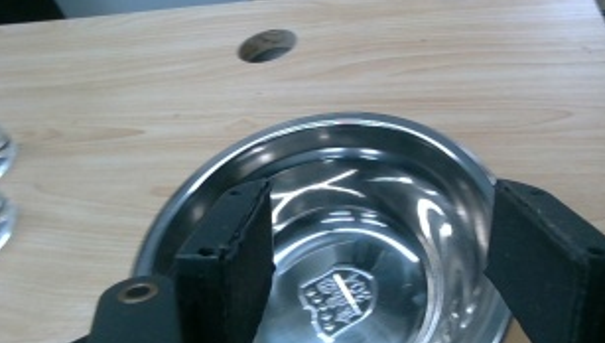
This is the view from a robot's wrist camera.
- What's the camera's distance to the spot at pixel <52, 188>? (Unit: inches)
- 11.5 inches
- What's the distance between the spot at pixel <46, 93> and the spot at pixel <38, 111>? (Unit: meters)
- 0.026 meters
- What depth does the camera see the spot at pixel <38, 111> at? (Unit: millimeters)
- 367 millimeters
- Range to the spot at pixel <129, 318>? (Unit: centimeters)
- 6.4 centimeters
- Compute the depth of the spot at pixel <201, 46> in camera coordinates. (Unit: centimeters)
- 38.1 centimeters
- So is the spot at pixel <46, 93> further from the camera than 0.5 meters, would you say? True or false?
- False
